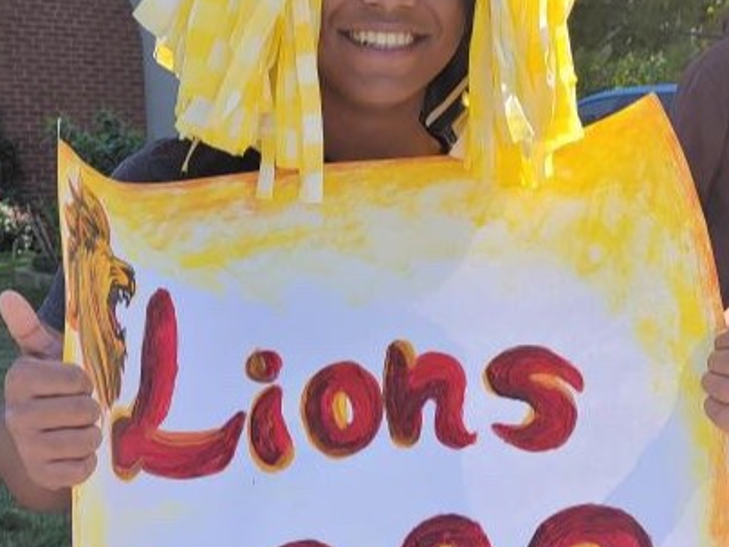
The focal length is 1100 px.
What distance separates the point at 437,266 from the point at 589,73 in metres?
6.33

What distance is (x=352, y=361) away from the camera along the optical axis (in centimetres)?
121

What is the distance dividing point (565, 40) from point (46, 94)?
425 inches

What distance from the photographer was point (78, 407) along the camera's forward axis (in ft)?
3.77

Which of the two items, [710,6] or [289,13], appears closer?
[289,13]

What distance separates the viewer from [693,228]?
1251 millimetres

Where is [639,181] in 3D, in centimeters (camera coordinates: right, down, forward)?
(31, -10, 125)

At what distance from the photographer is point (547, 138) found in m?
1.18

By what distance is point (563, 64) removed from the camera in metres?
1.20

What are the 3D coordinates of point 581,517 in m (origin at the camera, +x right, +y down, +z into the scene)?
(0.24, 0.27, 1.23)

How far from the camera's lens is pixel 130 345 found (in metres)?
1.17

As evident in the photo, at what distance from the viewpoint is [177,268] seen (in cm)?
118

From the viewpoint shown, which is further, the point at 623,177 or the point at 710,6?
the point at 710,6

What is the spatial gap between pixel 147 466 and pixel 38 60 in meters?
10.8

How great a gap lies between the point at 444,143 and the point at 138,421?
50 centimetres

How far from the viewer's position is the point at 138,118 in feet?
38.8

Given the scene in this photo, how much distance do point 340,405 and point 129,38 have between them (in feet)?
36.5

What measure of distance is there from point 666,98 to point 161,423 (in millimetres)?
5834

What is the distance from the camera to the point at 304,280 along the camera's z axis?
1.20 meters

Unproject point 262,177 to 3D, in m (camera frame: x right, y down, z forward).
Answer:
(-0.11, -0.10, 1.18)

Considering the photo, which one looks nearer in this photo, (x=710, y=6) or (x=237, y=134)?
(x=237, y=134)
